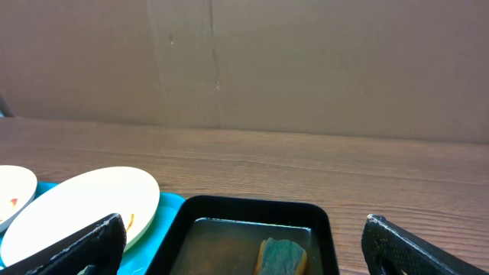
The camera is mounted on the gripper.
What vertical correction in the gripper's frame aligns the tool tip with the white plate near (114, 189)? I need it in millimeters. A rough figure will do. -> 166 down
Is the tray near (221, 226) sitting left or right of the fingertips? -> left
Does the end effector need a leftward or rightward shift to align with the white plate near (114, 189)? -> left
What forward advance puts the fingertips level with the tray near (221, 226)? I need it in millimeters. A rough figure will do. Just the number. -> 183
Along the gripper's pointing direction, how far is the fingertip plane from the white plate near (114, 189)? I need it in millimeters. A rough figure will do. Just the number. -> 245
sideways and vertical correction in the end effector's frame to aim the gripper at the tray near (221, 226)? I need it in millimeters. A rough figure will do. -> 29 left, then 179 down
